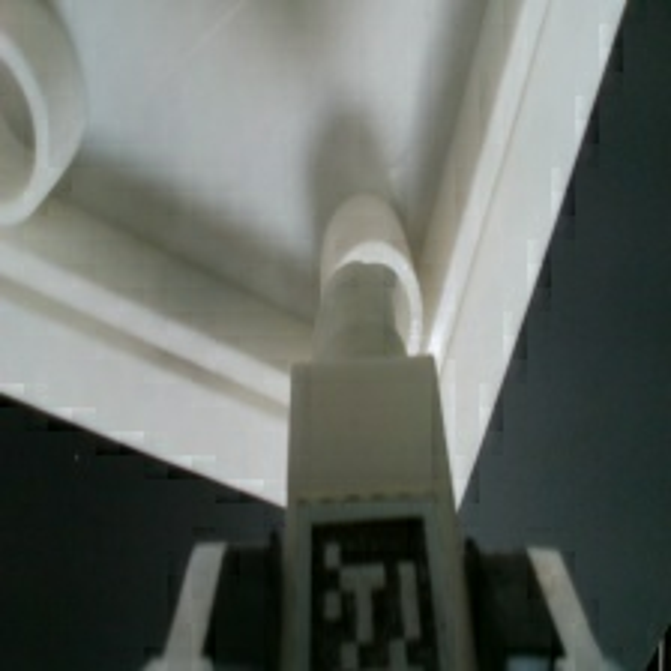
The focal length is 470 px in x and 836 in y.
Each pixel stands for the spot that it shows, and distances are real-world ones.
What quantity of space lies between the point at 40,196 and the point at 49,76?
19 mm

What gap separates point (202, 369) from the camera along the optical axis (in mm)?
154

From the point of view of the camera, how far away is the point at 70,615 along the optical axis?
0.695 ft

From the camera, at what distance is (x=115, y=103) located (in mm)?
154

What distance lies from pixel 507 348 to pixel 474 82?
50mm

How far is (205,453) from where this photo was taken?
0.162m

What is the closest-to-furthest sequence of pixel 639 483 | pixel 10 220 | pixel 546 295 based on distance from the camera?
pixel 10 220
pixel 546 295
pixel 639 483

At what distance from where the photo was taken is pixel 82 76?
15.0cm

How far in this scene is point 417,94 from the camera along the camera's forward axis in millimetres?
160

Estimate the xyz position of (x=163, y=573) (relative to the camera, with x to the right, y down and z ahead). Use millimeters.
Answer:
(-78, 60, 209)

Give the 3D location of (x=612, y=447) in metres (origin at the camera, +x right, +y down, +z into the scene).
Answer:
(0.119, 0.029, 0.207)

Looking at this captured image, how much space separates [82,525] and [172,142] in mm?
105

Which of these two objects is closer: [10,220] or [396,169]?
[10,220]

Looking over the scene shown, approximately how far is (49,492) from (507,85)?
0.192m

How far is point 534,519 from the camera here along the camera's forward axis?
0.707 ft

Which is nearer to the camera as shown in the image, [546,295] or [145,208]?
[145,208]

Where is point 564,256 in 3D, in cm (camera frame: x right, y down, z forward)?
(8.6, -1.6, 18.2)

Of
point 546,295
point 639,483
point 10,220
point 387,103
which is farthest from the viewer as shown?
point 639,483

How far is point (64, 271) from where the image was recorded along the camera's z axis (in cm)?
14.2

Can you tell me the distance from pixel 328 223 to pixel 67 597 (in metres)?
0.151

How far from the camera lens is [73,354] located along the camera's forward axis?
0.150m

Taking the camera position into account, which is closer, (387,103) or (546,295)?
(387,103)

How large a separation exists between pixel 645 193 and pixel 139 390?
0.606 feet
